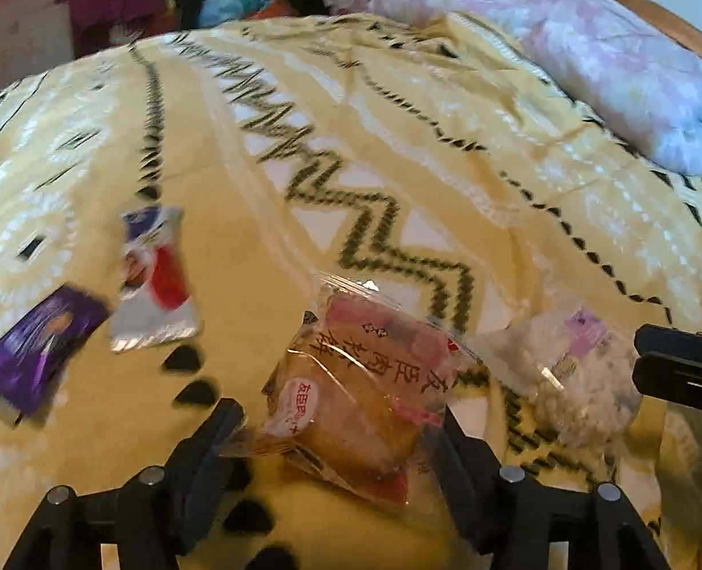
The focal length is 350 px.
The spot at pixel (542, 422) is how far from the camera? About 13.5 cm
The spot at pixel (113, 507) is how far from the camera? About 5.5 cm
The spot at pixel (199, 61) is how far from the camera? About 52.0 cm
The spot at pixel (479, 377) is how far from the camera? About 14.9 cm
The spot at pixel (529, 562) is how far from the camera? About 4.3 cm
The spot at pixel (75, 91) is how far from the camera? About 37.6 cm
